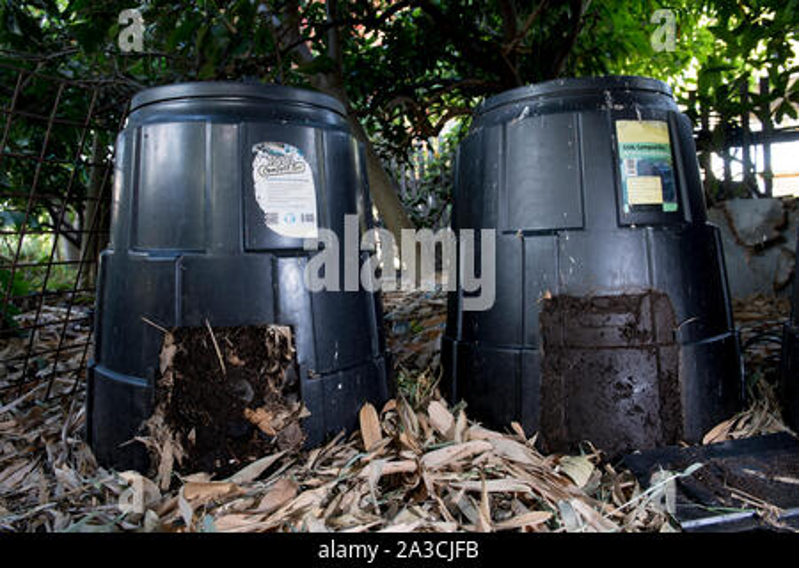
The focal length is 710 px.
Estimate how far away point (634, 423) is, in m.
1.64
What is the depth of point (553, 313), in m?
1.67
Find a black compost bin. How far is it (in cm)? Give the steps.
Pixel: (229, 249)
Edge pixels: (144, 465), (258, 86)
Size in the image = sqrt((258 - 144)^2 + (465 - 86)^2) = 396 px
Physical size: about 87.9 cm
Depth = focal length * physical size / size in the image = 710 * 87.9 / 396 = 157.6 cm
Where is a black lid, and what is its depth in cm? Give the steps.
Pixel: (235, 93)
Edge pixels: (137, 93), (343, 105)
Size in the image = sqrt((343 - 137)^2 + (105 - 93)^2) = 206 px
Physical size: about 46.2 cm
Depth = focal length * physical size / size in the image = 710 * 46.2 / 206 = 159.2 cm
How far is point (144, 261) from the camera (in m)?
1.57
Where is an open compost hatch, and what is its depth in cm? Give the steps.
Pixel: (609, 371)
Edge pixels: (604, 297), (617, 453)
Size in the image = sqrt((617 - 604)^2 + (453 - 297)^2) = 157 px
Physical size: about 36.1 cm
Depth = focal length * physical size / size in the image = 710 * 36.1 / 157 = 163.3 cm
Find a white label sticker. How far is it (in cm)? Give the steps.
Pixel: (284, 189)
Edge pixels: (268, 142), (300, 236)
Size in the image = sqrt((300 - 268)^2 + (236 - 142)^2) = 99 px
Physical size: about 22.1 cm
Depth = focal length * physical size / size in the image = 710 * 22.1 / 99 = 158.5 cm
